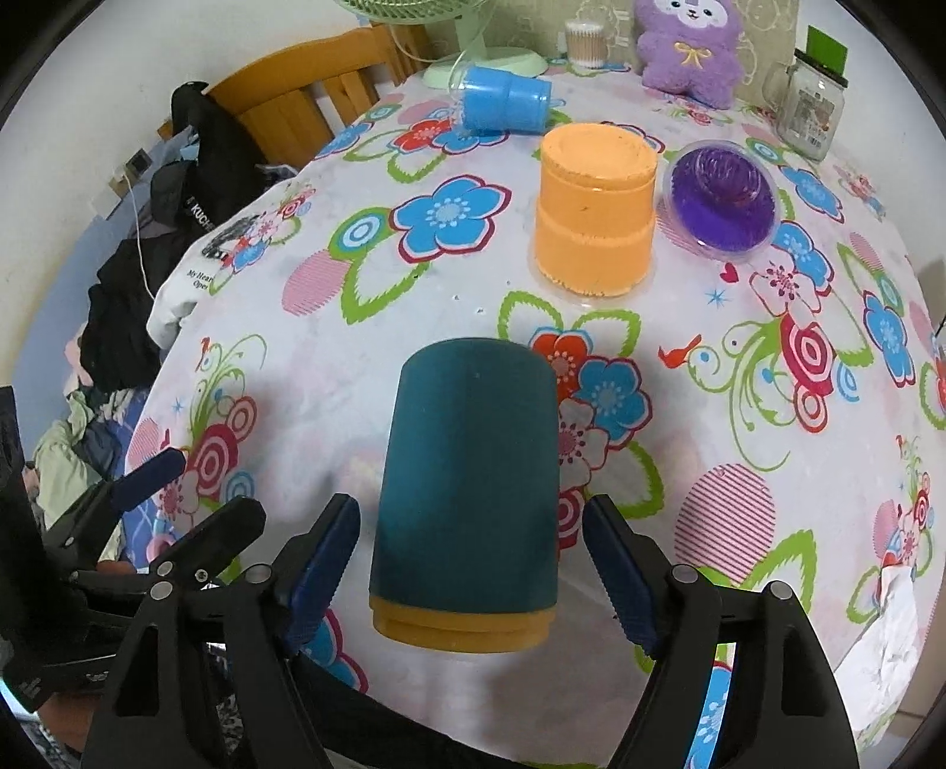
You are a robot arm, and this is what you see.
Tell me whether the orange cup located at (x=594, y=207) needs to go down or up in the image to reach the teal cup located at (x=466, y=480).
=> down
Considering the location of the orange cup located at (x=594, y=207), what displacement along the camera's left/right, up/down and forward/back would the blue cup located at (x=503, y=106) need to reach it? [mm] Roughly is fine.
=> 25 millimeters right; 163 millimeters down; 95 millimeters back
Is the teal cup located at (x=466, y=480) over 100 millimeters wide?
=> no
